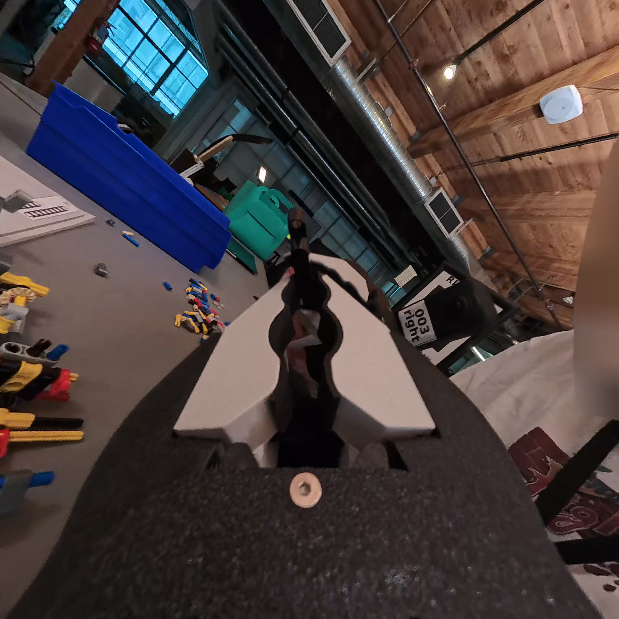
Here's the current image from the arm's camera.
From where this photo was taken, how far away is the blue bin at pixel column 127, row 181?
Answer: about 39.4 cm
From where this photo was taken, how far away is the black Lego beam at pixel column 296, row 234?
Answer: about 11.1 cm
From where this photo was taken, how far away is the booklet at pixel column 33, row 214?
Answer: about 26.0 cm
